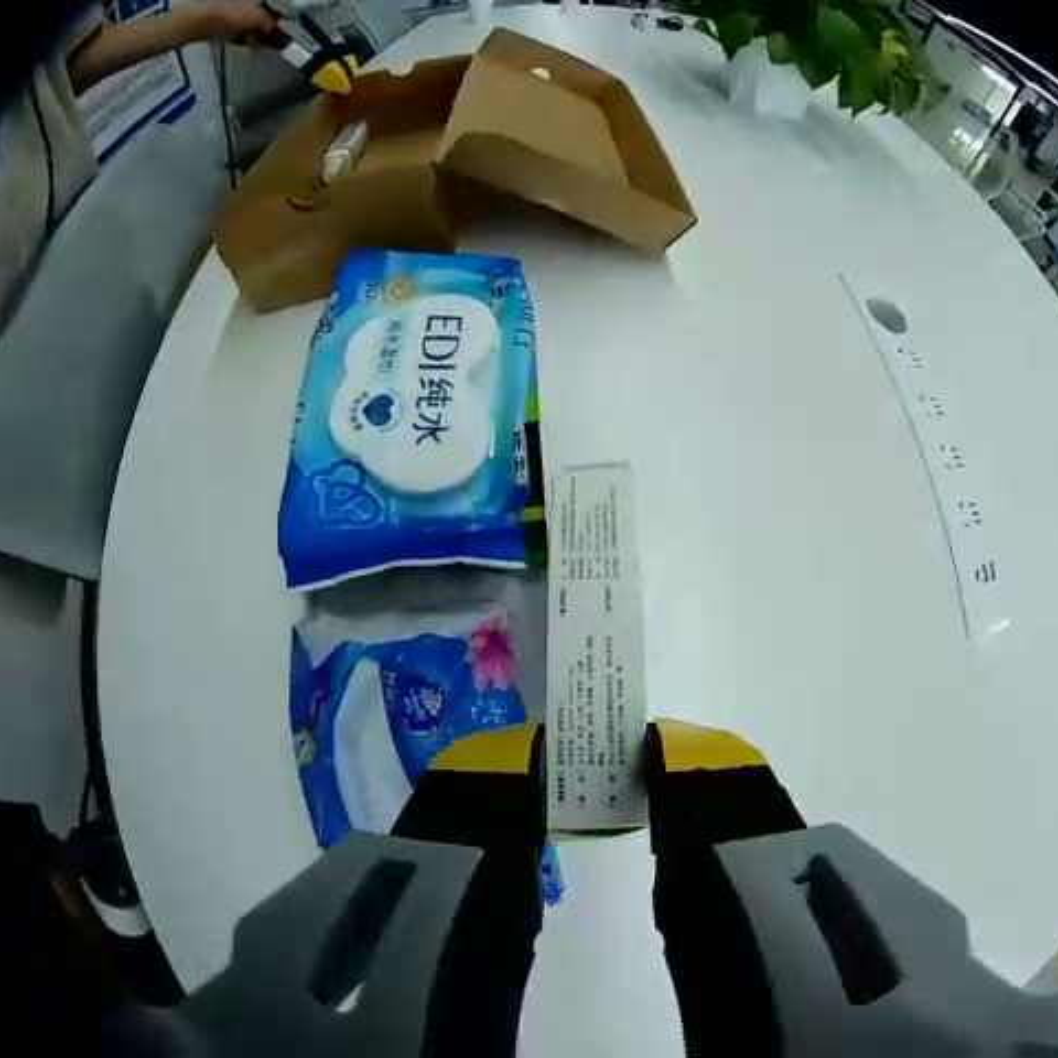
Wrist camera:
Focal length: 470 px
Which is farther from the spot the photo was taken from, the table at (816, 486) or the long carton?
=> table
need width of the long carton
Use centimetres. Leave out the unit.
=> 2.5
